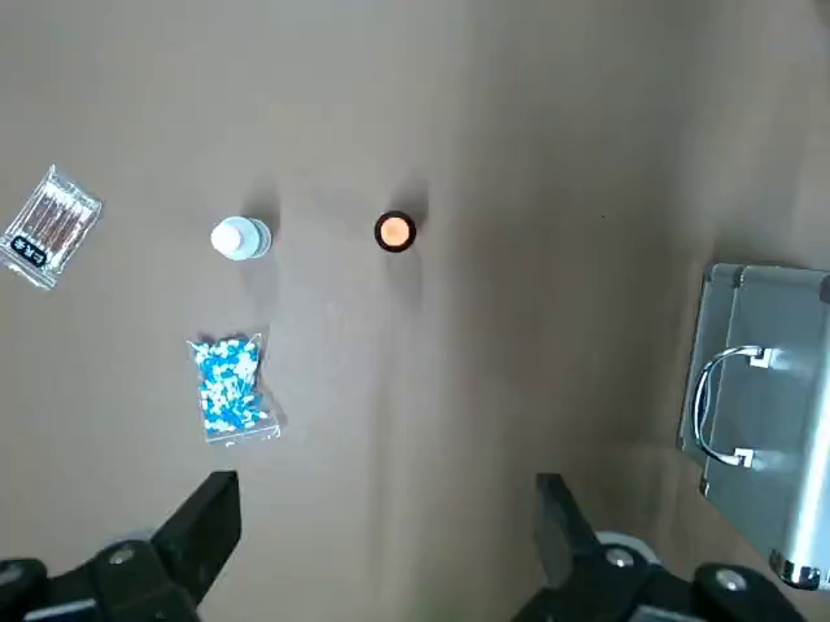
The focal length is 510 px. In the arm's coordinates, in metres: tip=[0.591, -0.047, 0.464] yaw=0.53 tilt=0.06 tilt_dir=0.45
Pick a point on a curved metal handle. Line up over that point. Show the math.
Curved metal handle: at (742, 459)
Spot straight below the gripper: (392, 309)
Error right in the picture ≈ 0.320 m
Error up in the picture ≈ -0.119 m
Picture right, in the arm's axes = (cos(yaw), sin(yaw)) = (cos(0.53), sin(0.53)) = (0.863, 0.506)
Picture up, in the arm's axes = (-sin(yaw), cos(yaw)) = (-0.506, 0.863)
Move = error right * picture right + error up * picture up = 0.320 * (0.863, 0.506) + (-0.119) * (-0.506, 0.863) = (0.336, 0.059) m
Goal = tip + move = (0.591, -0.047) + (0.336, 0.059) = (0.927, 0.012) m
Distance to move = sqrt(0.336^2 + 0.059^2) = 0.341 m
Lined up before the move (within 0.02 m)? 0.341 >= 0.02, so no
